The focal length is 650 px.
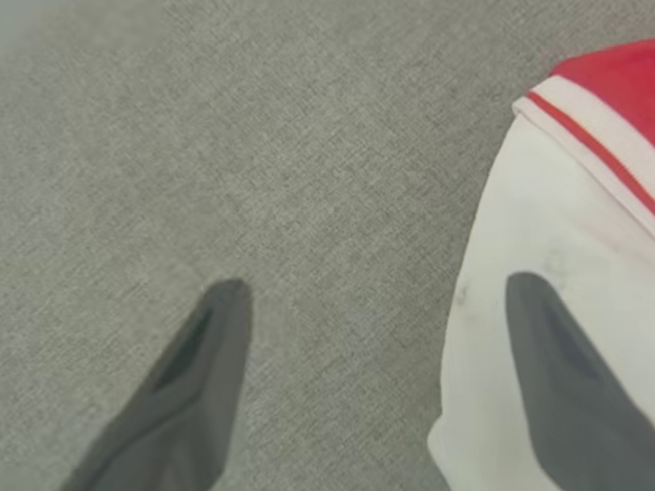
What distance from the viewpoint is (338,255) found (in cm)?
22.2

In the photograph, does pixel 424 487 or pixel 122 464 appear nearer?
pixel 122 464

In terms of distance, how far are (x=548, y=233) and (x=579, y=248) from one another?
0.010 metres

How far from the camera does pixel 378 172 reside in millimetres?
226

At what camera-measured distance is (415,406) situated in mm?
201

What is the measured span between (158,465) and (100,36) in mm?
259

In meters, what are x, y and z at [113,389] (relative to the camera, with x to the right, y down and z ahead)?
(-0.073, 0.050, 0.233)

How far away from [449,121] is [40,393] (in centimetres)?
17.5

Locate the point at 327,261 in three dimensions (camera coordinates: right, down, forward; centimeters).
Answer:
(0.0, 0.5, 22.2)

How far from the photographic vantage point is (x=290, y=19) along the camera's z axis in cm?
25.8

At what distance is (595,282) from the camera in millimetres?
174

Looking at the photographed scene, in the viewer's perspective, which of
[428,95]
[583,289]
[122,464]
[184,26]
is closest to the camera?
[122,464]

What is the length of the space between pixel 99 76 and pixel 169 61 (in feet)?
0.109

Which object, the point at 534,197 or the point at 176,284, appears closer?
the point at 534,197

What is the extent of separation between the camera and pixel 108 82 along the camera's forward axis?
0.917ft

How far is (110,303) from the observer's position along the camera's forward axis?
243mm

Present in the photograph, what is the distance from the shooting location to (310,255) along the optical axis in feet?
0.737

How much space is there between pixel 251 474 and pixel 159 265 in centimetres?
8.2

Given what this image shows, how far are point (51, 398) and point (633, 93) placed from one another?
21.9 cm

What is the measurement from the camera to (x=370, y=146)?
23.0 cm

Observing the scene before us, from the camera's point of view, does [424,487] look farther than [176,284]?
No

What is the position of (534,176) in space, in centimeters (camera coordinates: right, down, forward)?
(6.3, -2.1, 18.9)

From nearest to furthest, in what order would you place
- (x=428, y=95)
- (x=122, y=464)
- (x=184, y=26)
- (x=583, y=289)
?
(x=122, y=464) → (x=583, y=289) → (x=428, y=95) → (x=184, y=26)
